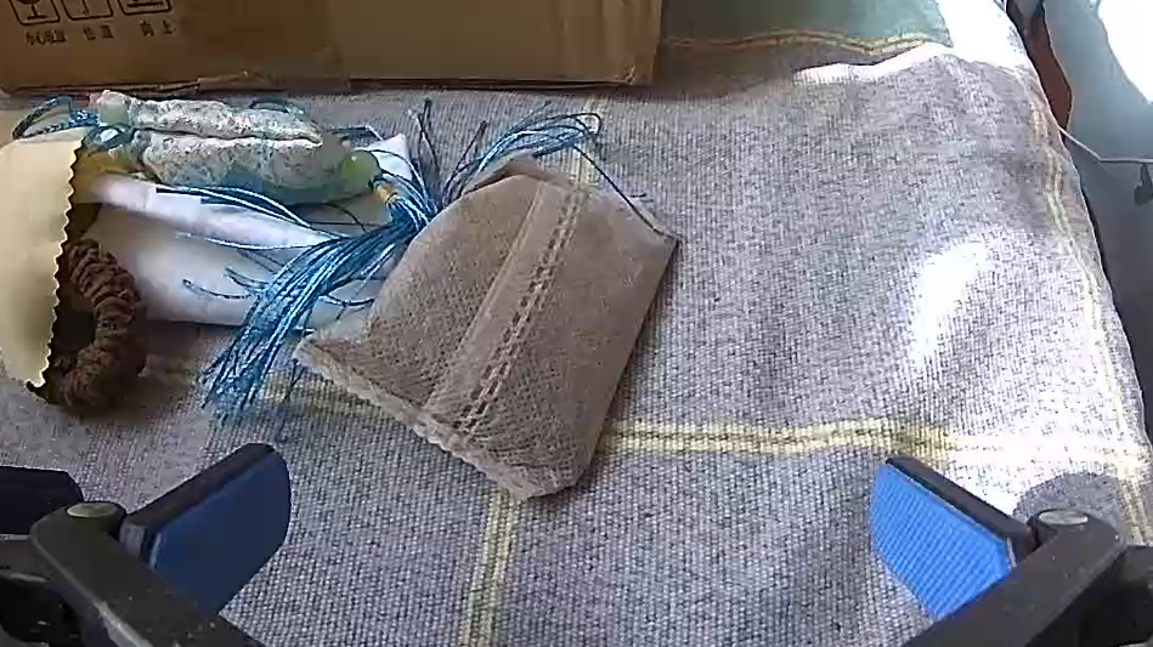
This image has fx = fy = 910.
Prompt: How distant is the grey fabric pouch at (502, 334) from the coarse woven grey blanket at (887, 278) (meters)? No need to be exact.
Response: about 0.10 m

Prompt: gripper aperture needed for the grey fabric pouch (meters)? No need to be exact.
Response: about 0.06 m

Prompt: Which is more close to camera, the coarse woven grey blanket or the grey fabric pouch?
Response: the grey fabric pouch

